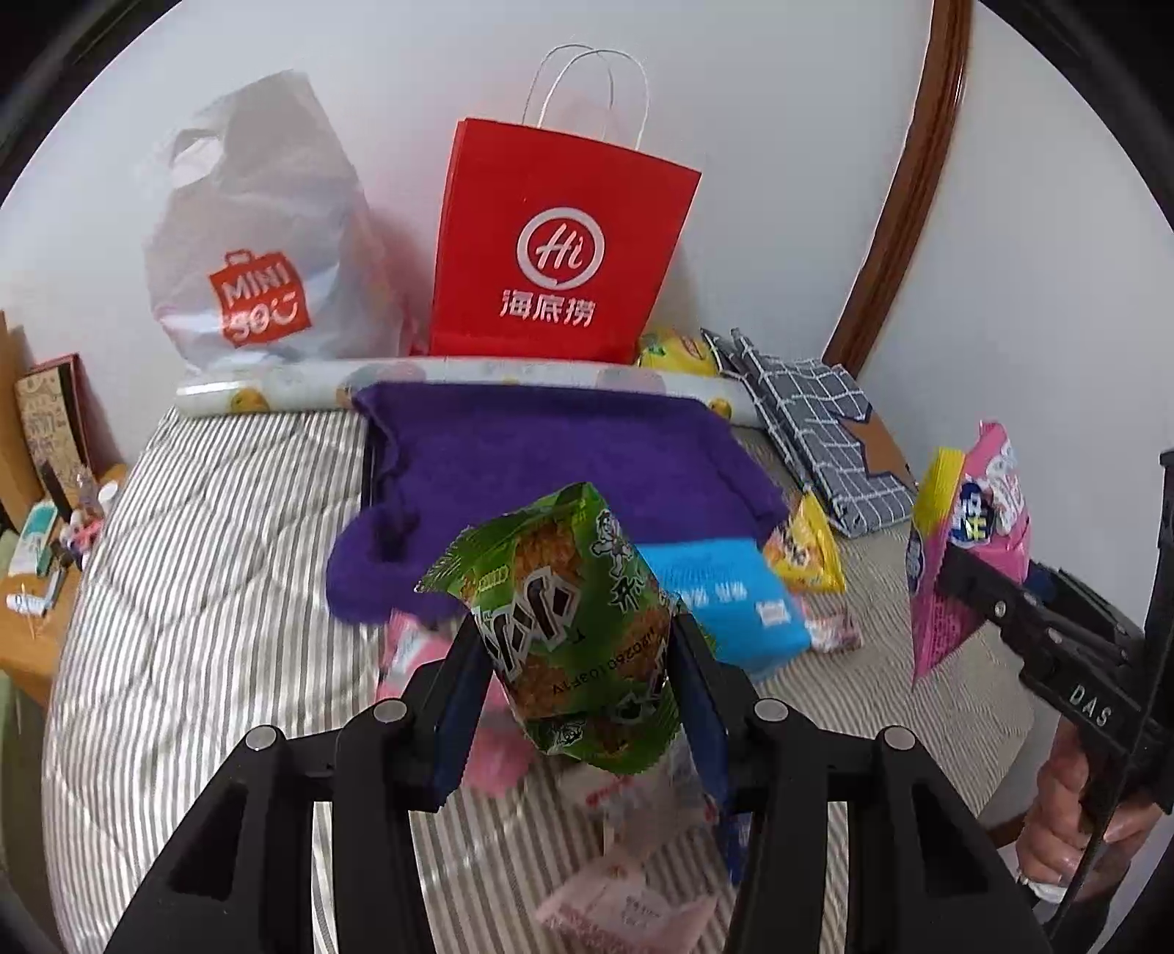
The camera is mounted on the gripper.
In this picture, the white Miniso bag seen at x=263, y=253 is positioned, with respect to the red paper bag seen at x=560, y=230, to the left.
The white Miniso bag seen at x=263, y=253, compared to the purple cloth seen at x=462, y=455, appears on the left side in the image.
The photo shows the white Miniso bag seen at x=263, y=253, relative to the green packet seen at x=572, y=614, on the left.
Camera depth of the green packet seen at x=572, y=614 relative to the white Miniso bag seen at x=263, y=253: closer.
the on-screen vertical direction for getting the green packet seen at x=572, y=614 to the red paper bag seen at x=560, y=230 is up
